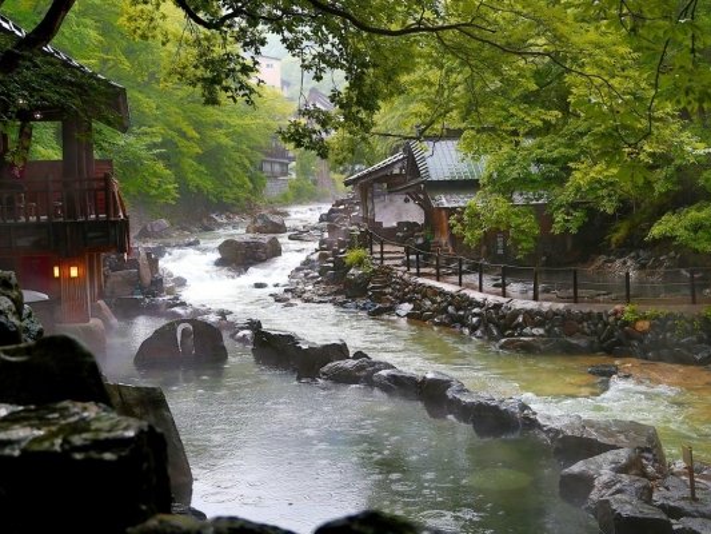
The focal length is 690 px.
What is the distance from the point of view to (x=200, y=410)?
44.6 ft

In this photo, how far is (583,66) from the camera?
984 cm

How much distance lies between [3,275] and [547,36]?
7641 mm

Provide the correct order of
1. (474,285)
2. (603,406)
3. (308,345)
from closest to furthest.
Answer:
1. (603,406)
2. (308,345)
3. (474,285)

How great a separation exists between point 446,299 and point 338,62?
1363 centimetres

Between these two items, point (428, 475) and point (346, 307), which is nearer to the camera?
point (428, 475)

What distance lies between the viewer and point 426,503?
29.8 ft

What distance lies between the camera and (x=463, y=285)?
24.0 m

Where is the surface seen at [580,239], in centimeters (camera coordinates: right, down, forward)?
(883, -107, 2696)

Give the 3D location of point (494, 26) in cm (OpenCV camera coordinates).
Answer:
(193, -336, 958)

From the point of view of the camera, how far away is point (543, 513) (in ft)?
28.7

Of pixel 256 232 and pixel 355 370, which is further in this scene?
pixel 256 232

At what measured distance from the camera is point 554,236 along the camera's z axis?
26.8 m

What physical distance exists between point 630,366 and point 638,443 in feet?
21.6

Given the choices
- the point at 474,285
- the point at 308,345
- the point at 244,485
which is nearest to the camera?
the point at 244,485

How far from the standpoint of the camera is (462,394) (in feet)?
42.8

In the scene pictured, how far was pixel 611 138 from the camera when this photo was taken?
626 centimetres

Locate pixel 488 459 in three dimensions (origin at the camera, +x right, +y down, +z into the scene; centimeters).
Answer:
(206, 298, 1063)

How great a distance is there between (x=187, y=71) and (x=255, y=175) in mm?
46776

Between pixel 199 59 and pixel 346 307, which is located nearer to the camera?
pixel 199 59

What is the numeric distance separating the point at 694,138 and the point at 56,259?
15.7 metres

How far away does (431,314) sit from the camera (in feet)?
76.2

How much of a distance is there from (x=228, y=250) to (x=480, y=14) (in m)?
28.3
